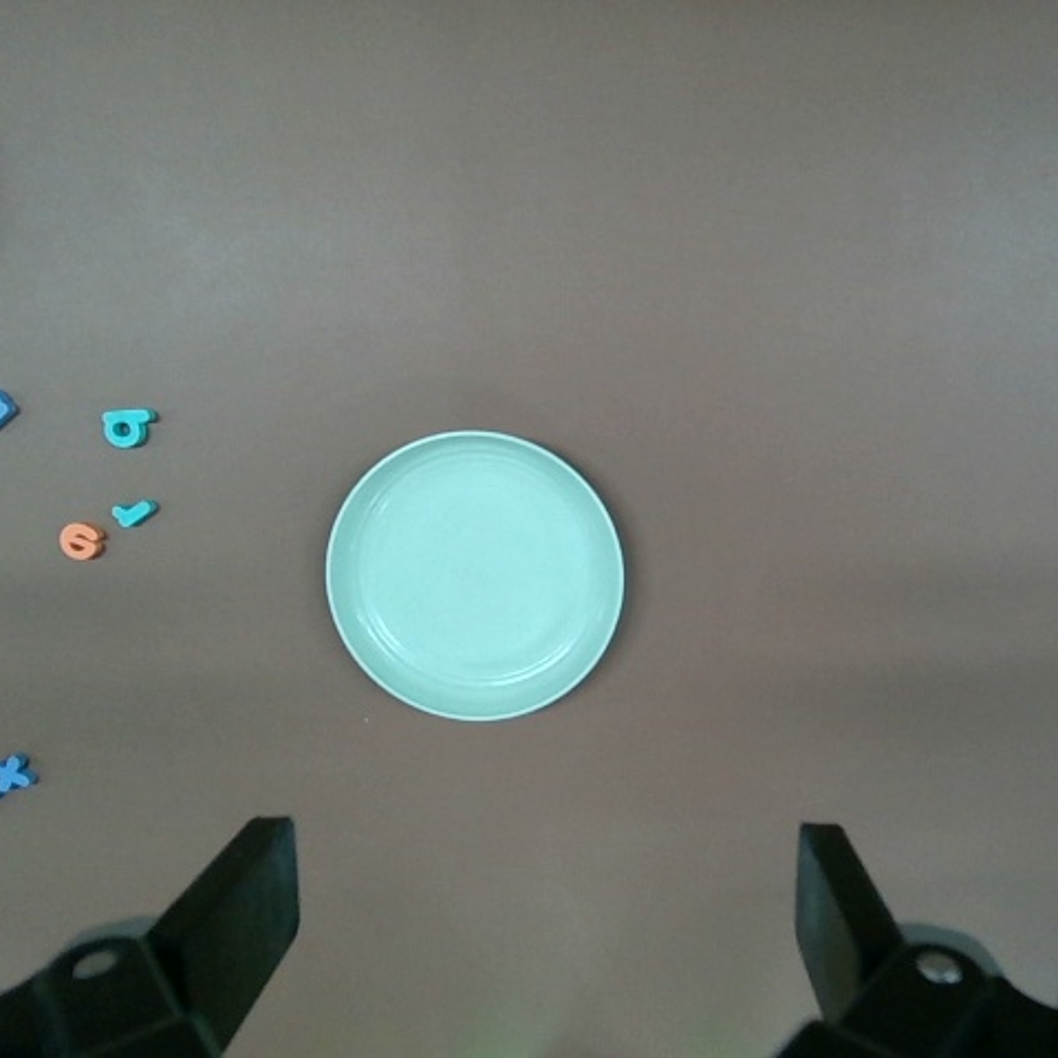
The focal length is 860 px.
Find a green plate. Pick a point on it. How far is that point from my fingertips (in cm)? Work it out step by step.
Where the fingertips would meet: pixel (555, 843), depth ≈ 16.4 cm
Green plate: pixel (474, 574), depth ≈ 59.0 cm
Forward = object depth - fingertip depth = 59.0 - 16.4 = 42.6 cm
Right of the fingertips ≈ -8.4 cm
Down from the fingertips ≈ -3.1 cm
Total distance = sqrt(forward^2 + right^2 + down^2) = sqrt(42.6^2 + (-8.4)^2 + (-3.1)^2) = 43.5 cm
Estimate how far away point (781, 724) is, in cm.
61.4
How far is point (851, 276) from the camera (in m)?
0.557
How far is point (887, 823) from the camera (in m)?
0.628
